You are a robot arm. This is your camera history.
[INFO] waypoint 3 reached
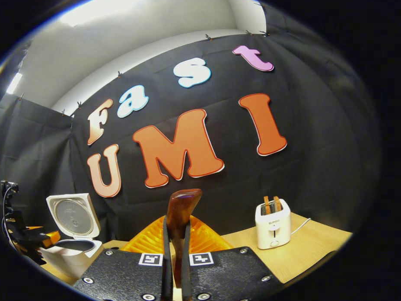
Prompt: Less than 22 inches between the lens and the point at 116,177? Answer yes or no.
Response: no

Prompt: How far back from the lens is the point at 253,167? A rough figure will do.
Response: about 24 inches

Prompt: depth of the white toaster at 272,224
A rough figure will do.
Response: about 14 inches

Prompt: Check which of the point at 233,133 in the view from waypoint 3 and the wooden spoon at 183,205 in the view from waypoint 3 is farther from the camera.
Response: the point at 233,133 in the view from waypoint 3

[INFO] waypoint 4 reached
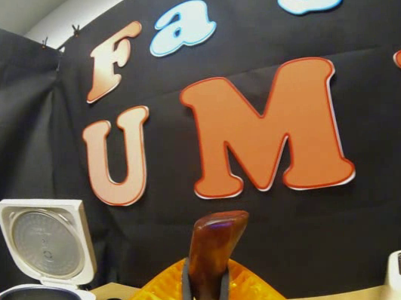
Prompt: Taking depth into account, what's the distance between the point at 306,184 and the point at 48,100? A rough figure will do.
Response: about 51 inches

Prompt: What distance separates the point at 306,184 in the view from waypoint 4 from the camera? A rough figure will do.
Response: about 21 inches

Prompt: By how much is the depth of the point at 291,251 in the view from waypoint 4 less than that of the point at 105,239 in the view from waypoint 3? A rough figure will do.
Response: 4 inches

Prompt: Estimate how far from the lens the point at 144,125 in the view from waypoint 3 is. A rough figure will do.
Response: about 29 inches

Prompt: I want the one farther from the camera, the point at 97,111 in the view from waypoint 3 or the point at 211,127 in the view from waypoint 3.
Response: the point at 97,111 in the view from waypoint 3

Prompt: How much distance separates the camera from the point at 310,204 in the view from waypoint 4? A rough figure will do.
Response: about 21 inches

